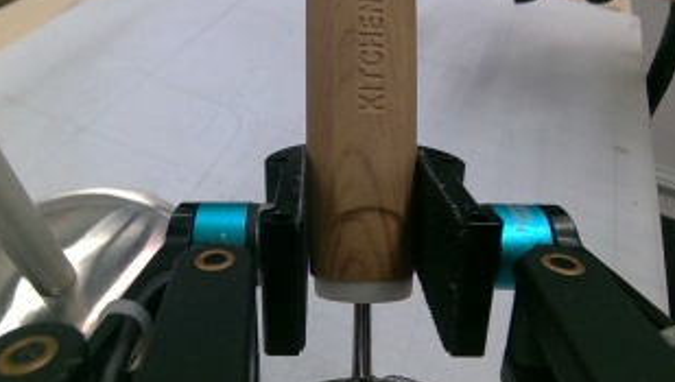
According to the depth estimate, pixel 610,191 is 329 mm from the camera.
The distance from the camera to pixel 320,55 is 86 mm.
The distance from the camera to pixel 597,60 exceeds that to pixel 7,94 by 107 mm.
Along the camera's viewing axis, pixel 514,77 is 410 mm out.
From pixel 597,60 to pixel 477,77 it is 130 mm.
